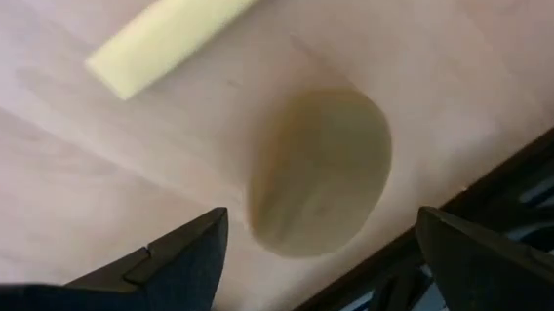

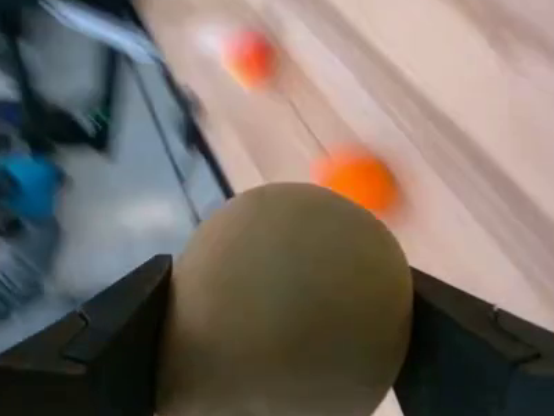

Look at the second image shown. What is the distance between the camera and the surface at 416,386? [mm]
about 87 millimetres
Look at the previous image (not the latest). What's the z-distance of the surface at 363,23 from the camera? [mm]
about 115 millimetres
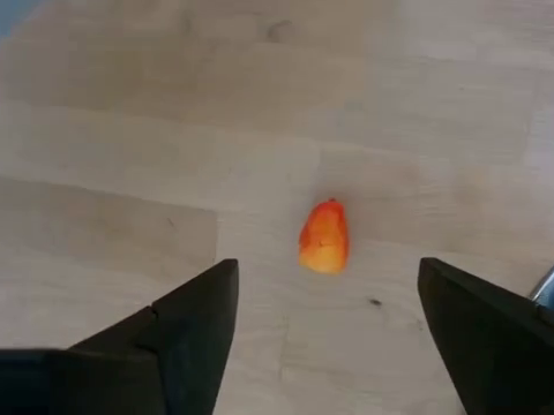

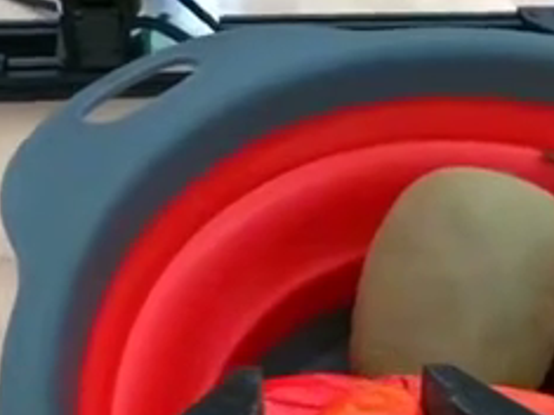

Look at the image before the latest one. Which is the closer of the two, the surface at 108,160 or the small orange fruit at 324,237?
the small orange fruit at 324,237
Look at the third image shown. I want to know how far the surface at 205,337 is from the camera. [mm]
about 78 millimetres
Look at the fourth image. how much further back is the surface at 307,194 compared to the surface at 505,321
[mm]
about 28 millimetres
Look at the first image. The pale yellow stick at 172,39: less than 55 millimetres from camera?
nope
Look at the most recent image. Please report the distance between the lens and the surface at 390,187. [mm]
about 210 millimetres
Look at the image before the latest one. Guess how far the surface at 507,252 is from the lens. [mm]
about 183 millimetres
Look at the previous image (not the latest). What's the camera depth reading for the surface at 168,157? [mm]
about 219 millimetres
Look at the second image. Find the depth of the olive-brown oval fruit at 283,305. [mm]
about 76 millimetres
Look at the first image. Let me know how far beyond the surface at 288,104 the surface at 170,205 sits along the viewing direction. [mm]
about 30 millimetres
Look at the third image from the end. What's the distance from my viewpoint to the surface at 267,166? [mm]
about 355 millimetres
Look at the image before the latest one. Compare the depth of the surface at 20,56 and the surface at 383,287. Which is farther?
the surface at 20,56
